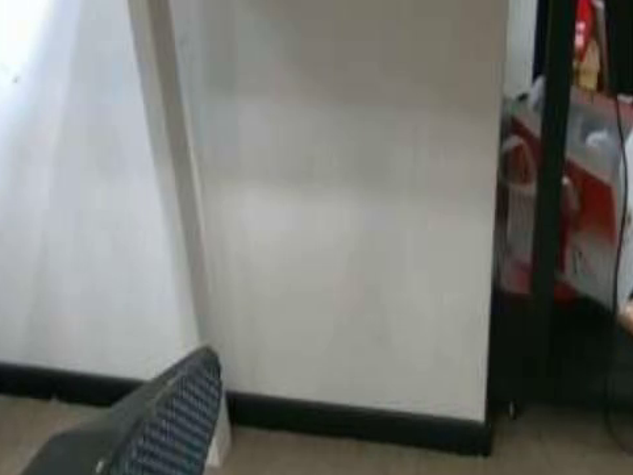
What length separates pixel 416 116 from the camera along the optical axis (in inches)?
34.81

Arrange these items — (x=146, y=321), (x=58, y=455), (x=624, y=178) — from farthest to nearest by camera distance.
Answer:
(x=146, y=321), (x=624, y=178), (x=58, y=455)

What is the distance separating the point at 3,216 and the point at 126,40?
0.330 metres

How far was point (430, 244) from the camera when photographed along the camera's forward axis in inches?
36.89

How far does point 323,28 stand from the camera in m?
0.882

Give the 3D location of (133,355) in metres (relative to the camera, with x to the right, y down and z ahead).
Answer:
(-0.299, 0.153, 1.144)

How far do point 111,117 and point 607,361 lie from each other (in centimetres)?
85.8

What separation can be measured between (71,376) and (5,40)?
1.404 feet

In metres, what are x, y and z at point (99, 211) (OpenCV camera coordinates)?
(-0.325, -0.027, 1.067)

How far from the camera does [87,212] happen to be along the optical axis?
1074 mm

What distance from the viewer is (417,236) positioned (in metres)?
0.938

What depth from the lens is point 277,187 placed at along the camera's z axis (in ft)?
3.194

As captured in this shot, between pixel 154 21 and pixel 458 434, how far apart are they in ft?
2.090

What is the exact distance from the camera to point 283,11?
88.9 centimetres

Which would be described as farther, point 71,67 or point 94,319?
point 94,319

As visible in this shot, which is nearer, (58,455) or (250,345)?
(58,455)

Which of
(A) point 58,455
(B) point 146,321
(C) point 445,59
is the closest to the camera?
(A) point 58,455

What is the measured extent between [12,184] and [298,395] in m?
0.506

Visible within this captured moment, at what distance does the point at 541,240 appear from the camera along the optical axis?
1006 mm

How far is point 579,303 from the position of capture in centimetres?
119.1

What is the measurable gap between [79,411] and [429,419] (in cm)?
60.9

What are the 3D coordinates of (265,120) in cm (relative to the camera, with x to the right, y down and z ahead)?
(-6.5, -12.2, 94.6)

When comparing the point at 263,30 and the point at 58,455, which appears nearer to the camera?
the point at 58,455
